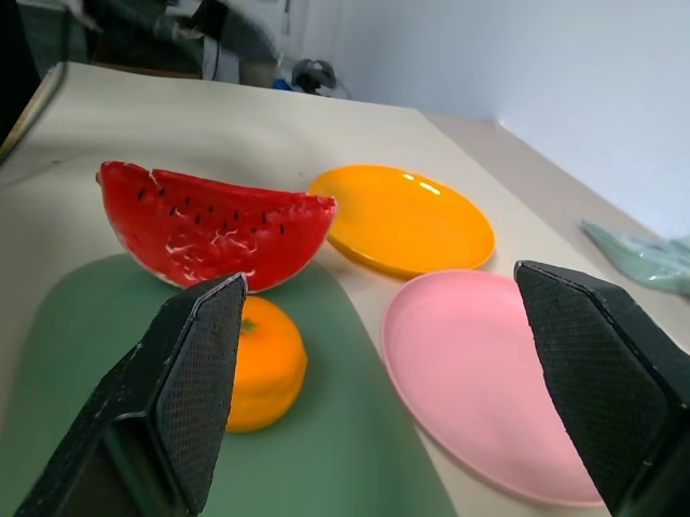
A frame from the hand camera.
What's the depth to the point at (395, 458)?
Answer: around 0.238 m
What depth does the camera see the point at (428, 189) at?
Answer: around 0.509 m
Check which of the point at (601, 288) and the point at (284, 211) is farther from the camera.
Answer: the point at (284, 211)
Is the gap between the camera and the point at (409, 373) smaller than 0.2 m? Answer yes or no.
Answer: no
